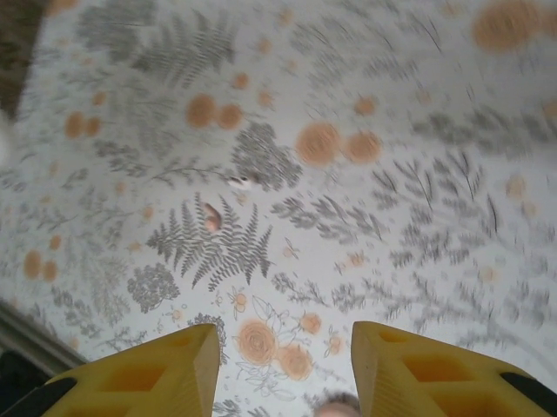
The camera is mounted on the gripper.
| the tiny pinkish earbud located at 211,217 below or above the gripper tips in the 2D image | above |
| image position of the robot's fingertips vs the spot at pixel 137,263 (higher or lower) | lower |
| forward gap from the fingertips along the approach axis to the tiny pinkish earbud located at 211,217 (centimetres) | 25 |
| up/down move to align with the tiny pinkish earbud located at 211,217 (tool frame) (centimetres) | 9 down |
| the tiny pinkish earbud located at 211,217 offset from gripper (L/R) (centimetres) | 7 to the left |
